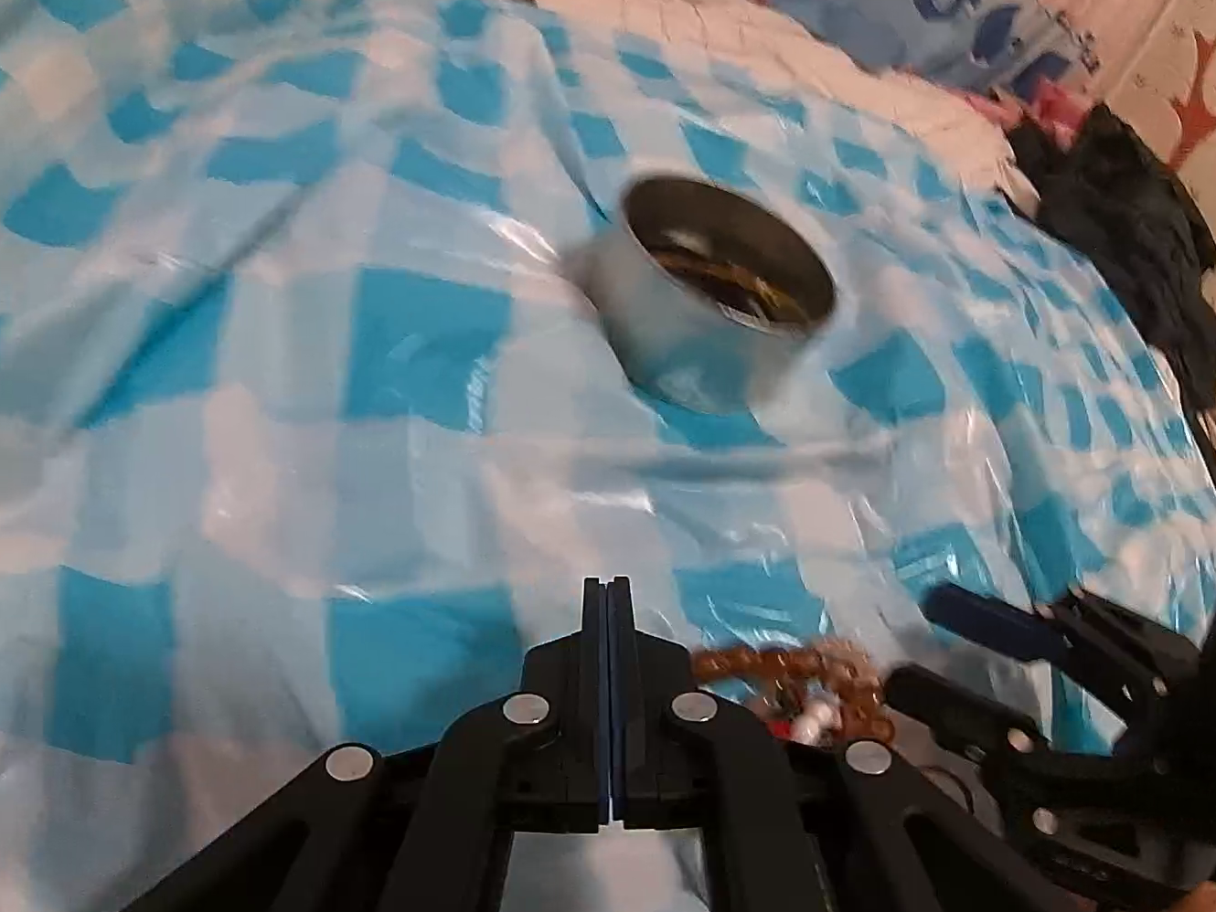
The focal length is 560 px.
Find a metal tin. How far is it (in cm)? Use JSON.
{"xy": [688, 346], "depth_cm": 19.7}
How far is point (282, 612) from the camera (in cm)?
13.1
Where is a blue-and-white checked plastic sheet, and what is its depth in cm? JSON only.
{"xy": [256, 425], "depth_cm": 14.9}
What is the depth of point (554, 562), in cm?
16.9
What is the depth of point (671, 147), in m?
0.330
